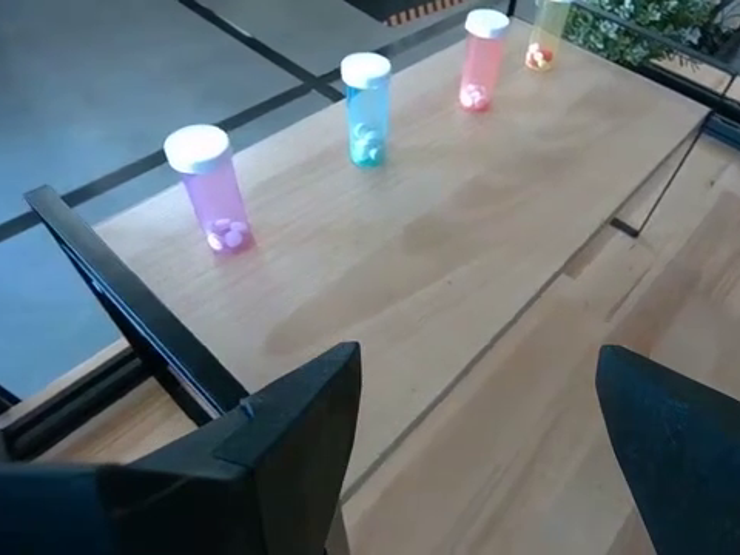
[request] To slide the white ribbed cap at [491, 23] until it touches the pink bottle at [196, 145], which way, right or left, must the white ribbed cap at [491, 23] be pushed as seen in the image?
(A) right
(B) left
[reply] (B)
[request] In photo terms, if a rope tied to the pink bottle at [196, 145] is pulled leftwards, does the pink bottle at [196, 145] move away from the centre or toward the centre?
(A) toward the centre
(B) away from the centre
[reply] (B)
